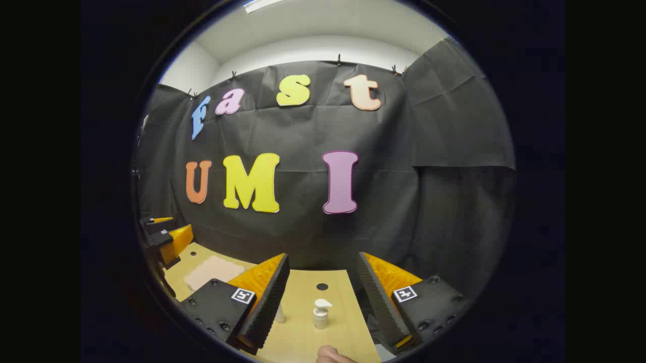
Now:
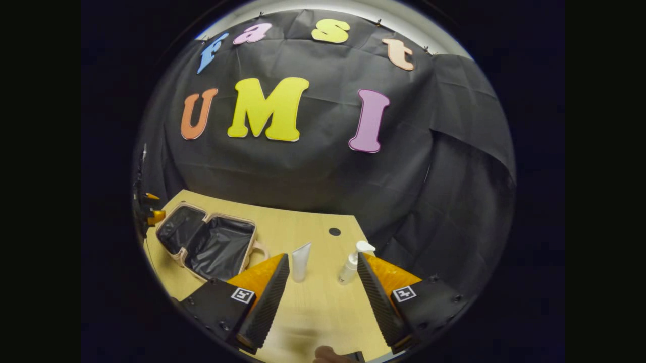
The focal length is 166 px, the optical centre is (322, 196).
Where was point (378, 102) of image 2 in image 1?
[345, 162]
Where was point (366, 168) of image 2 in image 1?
[349, 226]
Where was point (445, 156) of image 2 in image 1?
[434, 188]
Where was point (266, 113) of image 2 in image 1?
[250, 189]
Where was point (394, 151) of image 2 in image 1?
[376, 203]
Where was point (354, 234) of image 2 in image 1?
[341, 288]
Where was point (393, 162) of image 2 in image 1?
[377, 213]
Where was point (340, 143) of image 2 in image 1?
[315, 210]
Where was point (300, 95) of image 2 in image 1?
[274, 170]
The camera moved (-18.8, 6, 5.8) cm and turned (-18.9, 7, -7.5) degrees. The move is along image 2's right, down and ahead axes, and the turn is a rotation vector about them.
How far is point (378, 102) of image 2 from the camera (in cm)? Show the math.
Match in image 1: (345, 162)
Lens distortion: too large to triangulate
Depth by eye ~ 63.3 cm
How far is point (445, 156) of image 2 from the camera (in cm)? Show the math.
Match in image 1: (434, 188)
Lens distortion: too large to triangulate
Depth by eye ~ 74.0 cm
